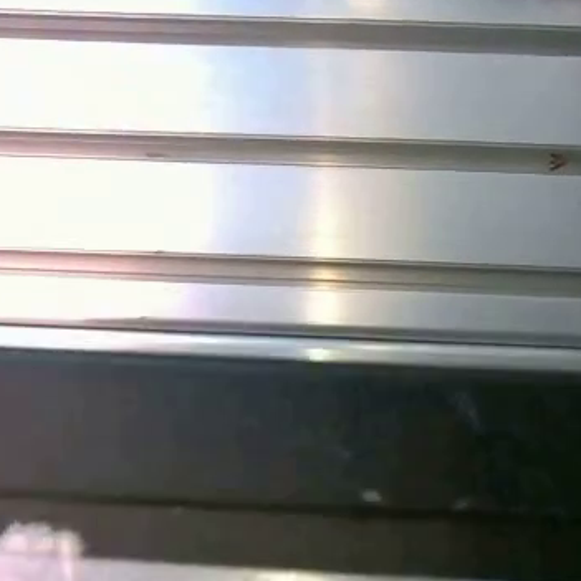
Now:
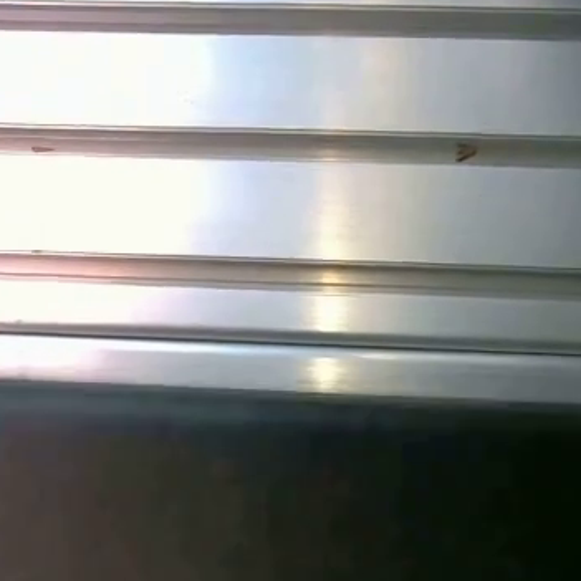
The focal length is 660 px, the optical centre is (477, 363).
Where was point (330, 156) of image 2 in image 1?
[403, 166]
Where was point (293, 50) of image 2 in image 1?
[368, 61]
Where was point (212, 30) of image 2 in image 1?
[287, 39]
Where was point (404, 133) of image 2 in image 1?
[477, 145]
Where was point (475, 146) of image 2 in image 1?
[546, 159]
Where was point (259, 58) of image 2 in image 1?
[333, 68]
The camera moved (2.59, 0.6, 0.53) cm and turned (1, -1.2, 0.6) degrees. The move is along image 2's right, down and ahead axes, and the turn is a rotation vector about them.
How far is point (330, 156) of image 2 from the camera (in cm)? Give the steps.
Same point in image 1: (403, 166)
Lens distortion: small
Corrected for the turn = (403, 166) rotated by (-1, 1.2, -0.6) degrees = (415, 180)
Parallax in x = 415 − 330 = 85 px
Pixels from centre = 415 − 477 = -62 px
Depth = (focal length × move right − pixels from centre × move ahead) ÷ parallax = (660 × 2.59 − (-62) × 0.53) ÷ 85 = (1709.4 − (-32.86)) ÷ 85 = 1742.26 ÷ 85 = 20.5 cm
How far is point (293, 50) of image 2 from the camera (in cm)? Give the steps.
Same point in image 1: (368, 61)
Lens distortion: small
Corrected for the turn = (368, 61) rotated by (-1, 1.2, -0.6) degrees = (380, 77)
Parallax in x = 380 − 293 = 87 px
Pixels from centre = 380 − 477 = -97 px
Depth = (focal length × move right − pixels from centre × move ahead) ÷ parallax = (660 × 2.59 − (-97) × 0.53) ÷ 87 = (1709.4 − (-51.41)) ÷ 87 = 1760.81 ÷ 87 = 20.2 cm
